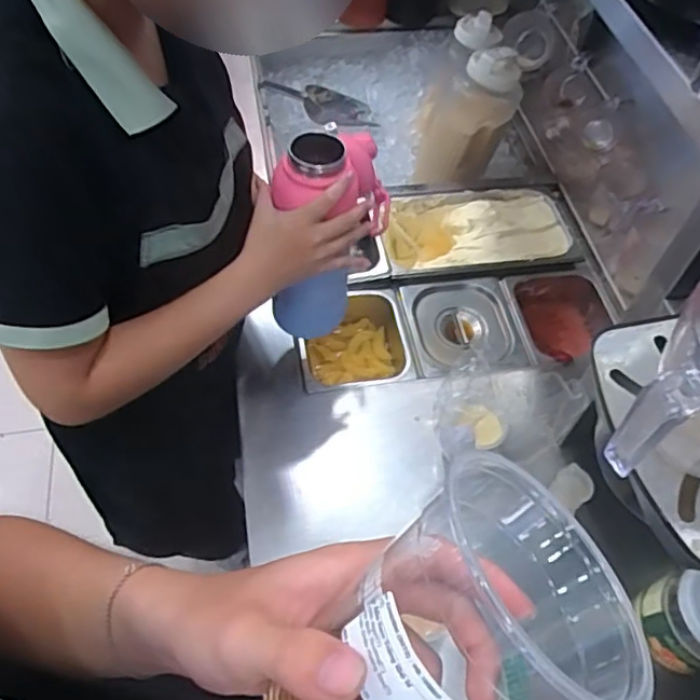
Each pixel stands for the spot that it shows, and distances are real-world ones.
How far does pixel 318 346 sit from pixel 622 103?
61.6cm

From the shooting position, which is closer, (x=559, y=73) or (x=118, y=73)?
(x=118, y=73)

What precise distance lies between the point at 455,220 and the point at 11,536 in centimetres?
82.2

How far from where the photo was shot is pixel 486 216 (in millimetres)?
1029

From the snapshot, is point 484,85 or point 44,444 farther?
point 44,444

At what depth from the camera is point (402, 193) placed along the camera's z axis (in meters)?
1.052

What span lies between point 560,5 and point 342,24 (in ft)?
1.371

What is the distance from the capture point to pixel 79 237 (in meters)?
0.540

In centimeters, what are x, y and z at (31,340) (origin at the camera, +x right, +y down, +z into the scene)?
(-24.9, -0.8, 50.5)

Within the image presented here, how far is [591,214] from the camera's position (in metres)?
1.027

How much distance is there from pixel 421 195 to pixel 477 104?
0.165 m

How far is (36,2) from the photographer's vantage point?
494 mm

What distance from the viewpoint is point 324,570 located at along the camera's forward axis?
267mm

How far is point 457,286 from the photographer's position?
0.970 meters

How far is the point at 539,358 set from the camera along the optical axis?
893 mm

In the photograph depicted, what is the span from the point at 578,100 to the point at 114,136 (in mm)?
881

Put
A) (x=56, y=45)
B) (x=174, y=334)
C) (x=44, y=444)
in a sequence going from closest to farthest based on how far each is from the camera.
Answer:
(x=56, y=45) → (x=174, y=334) → (x=44, y=444)

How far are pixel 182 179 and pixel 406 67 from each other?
2.841 ft

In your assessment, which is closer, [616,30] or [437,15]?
[616,30]

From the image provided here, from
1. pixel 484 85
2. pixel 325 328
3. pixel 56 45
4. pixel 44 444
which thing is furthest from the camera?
pixel 44 444

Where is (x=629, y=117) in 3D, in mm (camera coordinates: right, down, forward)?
(451, -376, 1029)

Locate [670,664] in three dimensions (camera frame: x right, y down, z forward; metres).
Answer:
(0.325, 0.319, 0.649)

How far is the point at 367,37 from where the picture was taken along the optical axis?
1319 mm
